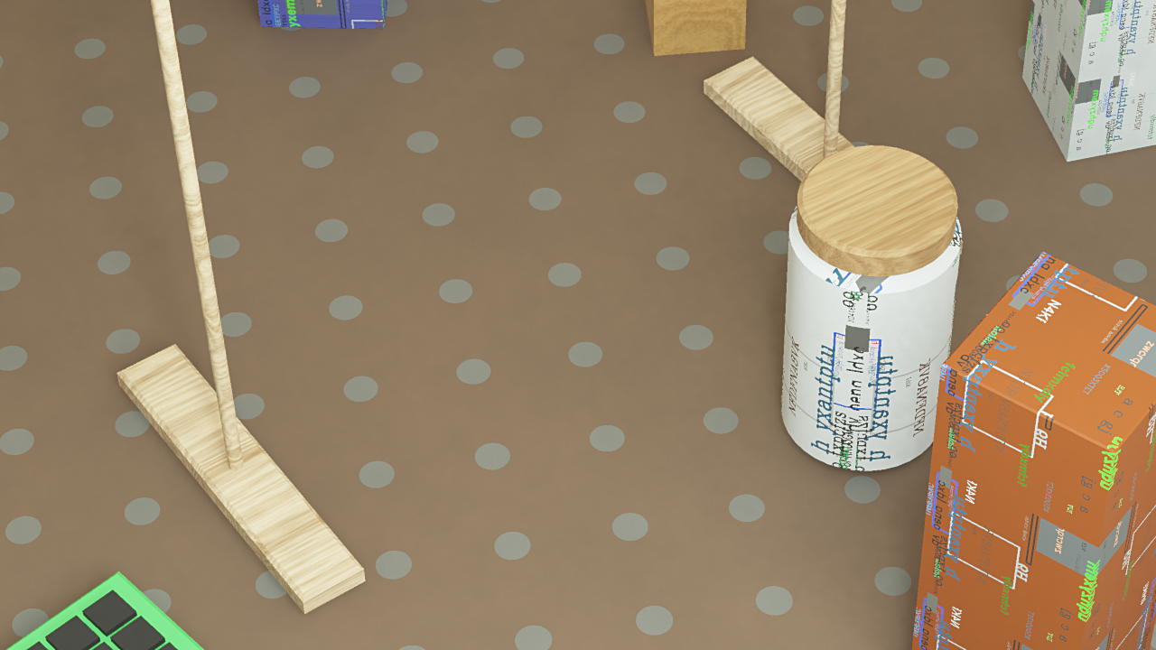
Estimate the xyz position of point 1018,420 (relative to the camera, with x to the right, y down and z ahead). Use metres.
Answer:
(0.156, 0.034, 1.044)

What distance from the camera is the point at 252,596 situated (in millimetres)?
1241

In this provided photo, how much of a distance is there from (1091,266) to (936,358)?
156mm

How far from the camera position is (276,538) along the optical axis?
1.247m

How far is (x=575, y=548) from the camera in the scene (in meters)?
1.255

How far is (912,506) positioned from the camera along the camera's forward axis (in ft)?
4.157

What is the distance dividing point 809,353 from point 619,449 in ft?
0.349

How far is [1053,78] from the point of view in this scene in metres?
1.406

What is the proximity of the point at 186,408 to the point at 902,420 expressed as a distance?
315 mm

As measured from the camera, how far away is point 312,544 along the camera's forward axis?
4.082ft

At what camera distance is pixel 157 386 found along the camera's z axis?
4.290ft

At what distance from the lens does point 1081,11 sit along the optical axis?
1.349m

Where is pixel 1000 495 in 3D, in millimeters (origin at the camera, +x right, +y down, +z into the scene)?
(155, 62, 1077)

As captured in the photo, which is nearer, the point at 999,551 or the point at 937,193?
the point at 999,551

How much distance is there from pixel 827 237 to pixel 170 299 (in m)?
0.339

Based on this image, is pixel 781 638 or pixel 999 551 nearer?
pixel 999 551

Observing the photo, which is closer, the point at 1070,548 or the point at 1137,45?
the point at 1070,548
